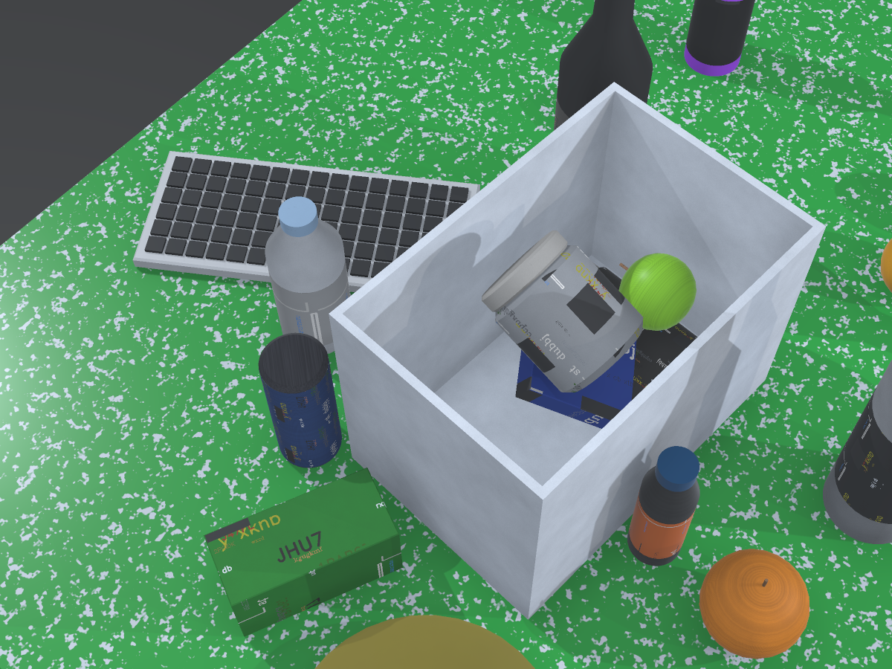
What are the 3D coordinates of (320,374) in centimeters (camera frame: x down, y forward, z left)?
(3.0, 96.3, 9.4)

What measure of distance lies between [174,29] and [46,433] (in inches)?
59.62

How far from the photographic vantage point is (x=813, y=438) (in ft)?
3.536

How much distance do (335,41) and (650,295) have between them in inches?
20.17

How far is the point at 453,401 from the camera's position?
1.097m

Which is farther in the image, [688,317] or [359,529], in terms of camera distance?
[688,317]

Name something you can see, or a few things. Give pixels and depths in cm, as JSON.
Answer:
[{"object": "bottle", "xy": [664, 507], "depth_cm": 93.4}]

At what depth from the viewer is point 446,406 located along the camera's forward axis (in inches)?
33.35

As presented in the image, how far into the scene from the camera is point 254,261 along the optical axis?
1.160 metres

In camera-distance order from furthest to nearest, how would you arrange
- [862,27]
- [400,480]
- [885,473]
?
[862,27] > [400,480] > [885,473]

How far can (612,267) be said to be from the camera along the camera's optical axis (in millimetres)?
1163

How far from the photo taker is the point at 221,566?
952mm

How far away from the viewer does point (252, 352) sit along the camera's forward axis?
112.9 centimetres

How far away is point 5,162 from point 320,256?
4.717 ft

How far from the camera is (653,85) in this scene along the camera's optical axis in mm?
1290

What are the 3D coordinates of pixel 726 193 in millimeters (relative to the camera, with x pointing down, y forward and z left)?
(-106, 971, -212)

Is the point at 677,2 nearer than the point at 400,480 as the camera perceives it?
No

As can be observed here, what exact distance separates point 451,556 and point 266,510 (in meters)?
0.156
